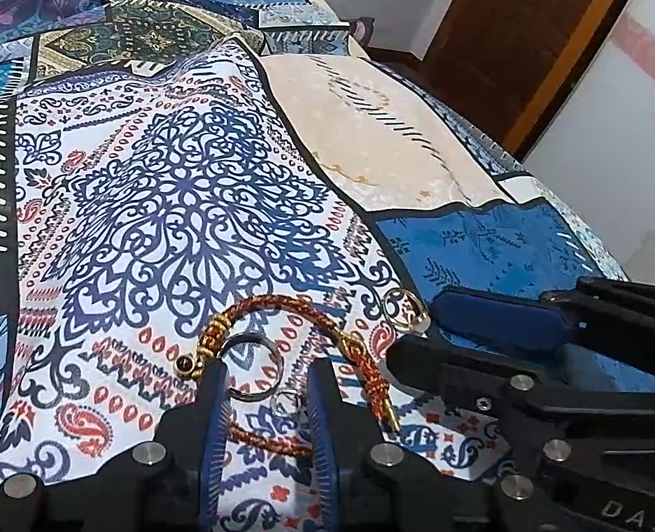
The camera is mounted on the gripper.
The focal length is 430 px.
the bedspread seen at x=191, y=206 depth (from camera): 0.159 meters
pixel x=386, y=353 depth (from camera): 0.144 meters
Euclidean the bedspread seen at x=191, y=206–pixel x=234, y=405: 0.078 meters
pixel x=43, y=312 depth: 0.130 meters
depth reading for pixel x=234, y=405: 0.125 meters
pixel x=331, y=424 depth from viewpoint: 0.092 meters
